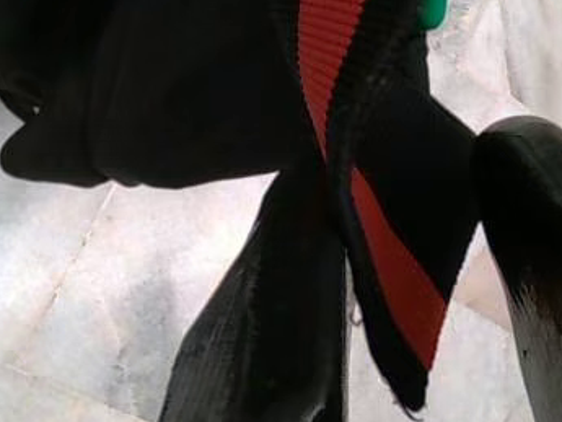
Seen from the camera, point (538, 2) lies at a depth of 38.3 in.
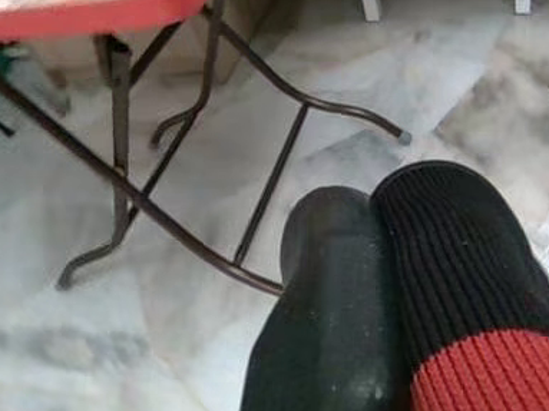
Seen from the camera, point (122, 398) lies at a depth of 39.8 in.
